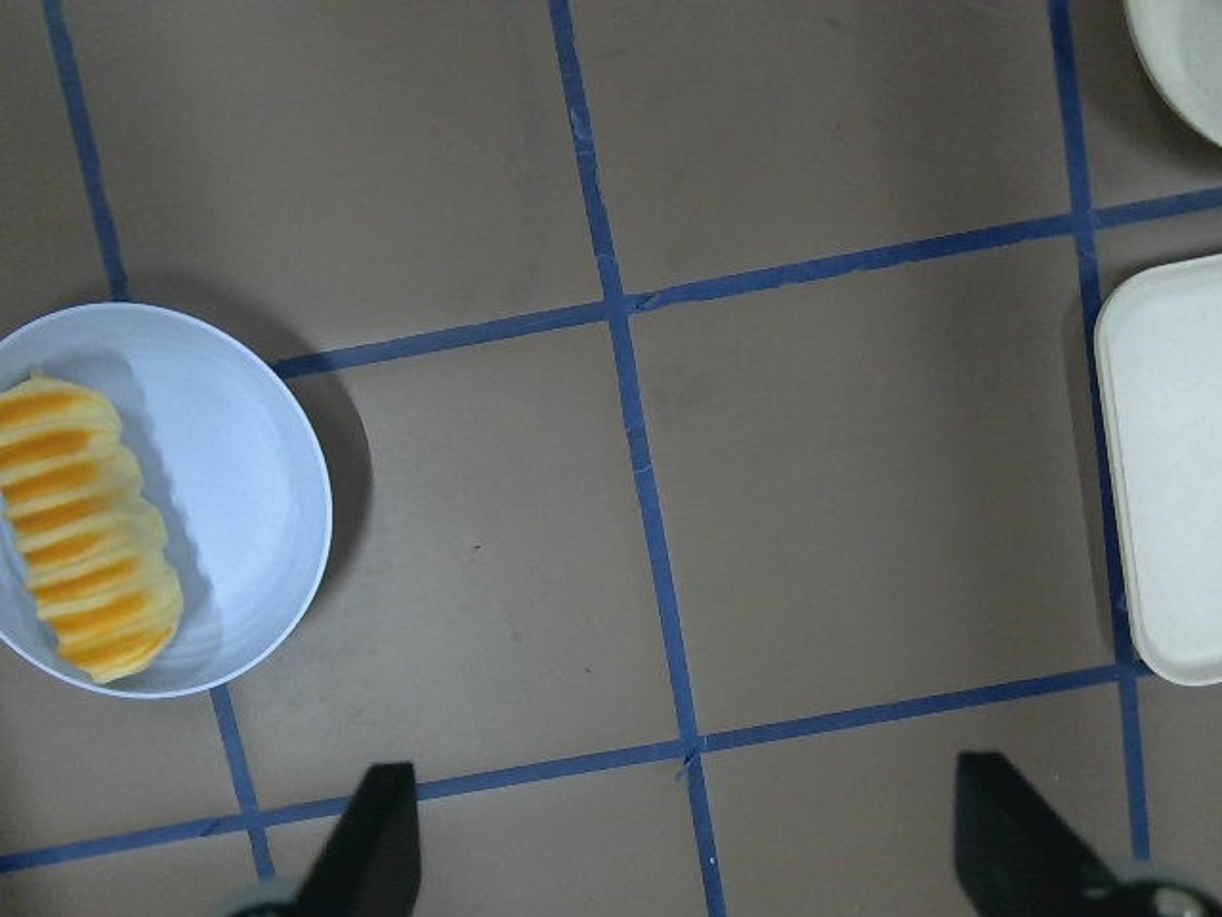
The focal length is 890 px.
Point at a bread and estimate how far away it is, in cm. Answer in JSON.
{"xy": [79, 526], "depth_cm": 42.3}
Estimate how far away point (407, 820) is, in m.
0.139
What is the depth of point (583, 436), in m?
0.460
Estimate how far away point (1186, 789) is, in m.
0.487
